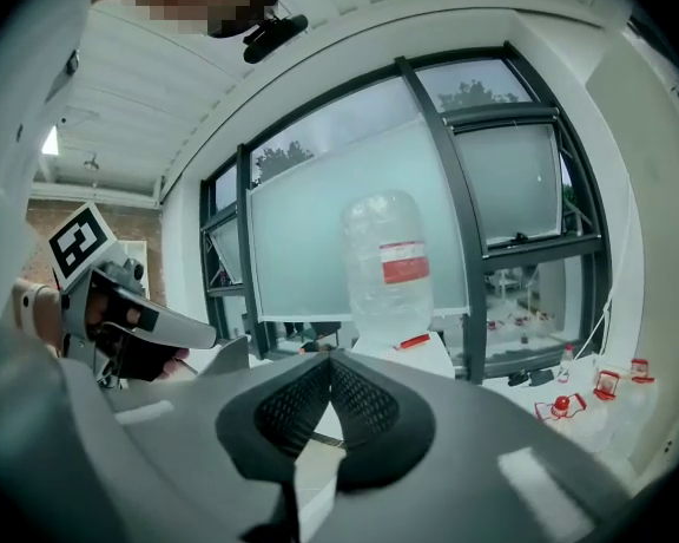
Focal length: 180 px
1. Find the distance between the spot at x=395, y=113 and the camera. Give it in inches. Roughly is fine. Number only.
37
2. How far is it from the spot at x=278, y=275 over to the spot at x=397, y=221? Give it in inches. Roughly is fine. Number only.
46
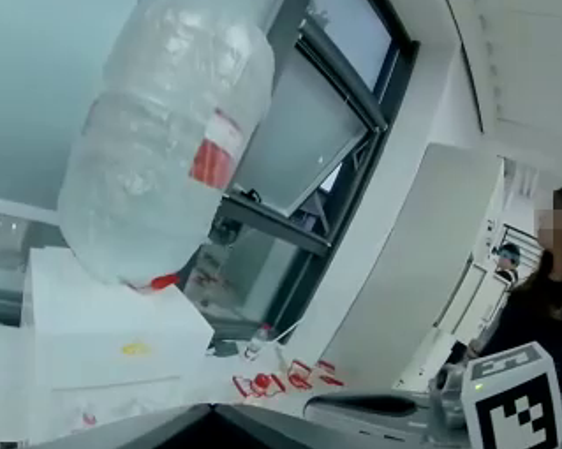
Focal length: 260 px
3. Find the distance between the spot at x=81, y=189 and the camera. Give it in inches. Roughly is fine. Number only.
12
4. How far is it from the spot at x=420, y=361 over to the spot at x=71, y=78? Give it in inches. Roughly is fine. Number only.
80
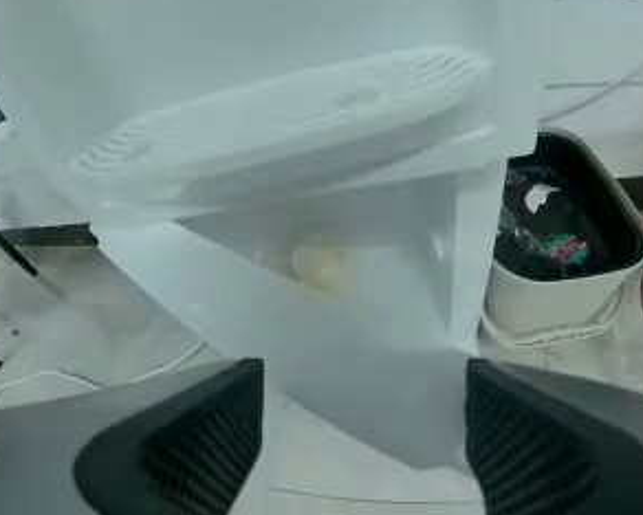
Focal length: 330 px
5. Find the distance between the spot at x=331, y=185 and the camera. Give it in inches. Roughly is fine. Number only.
7
6. How far is it from the spot at x=186, y=403 over to the spot at x=454, y=267? Give it in inches. Roughly is fine. Number only.
11
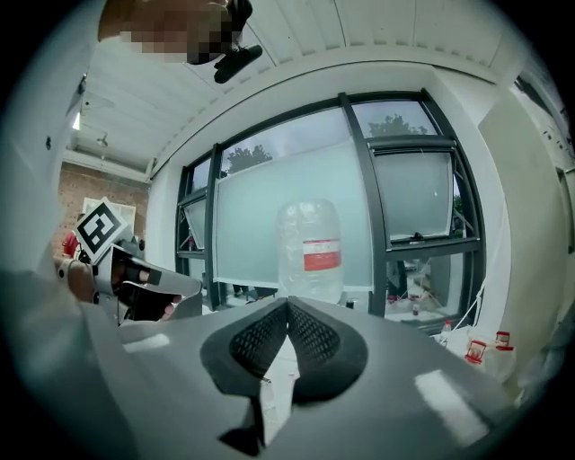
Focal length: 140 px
7. Find the distance between the spot at x=173, y=171 and the camera. Give it in inches. Roughly is fine. Number only.
68
8. How far is it from the spot at x=173, y=171 over to the spot at x=260, y=247? Give it in inches. Roughly is fine. Number only.
80
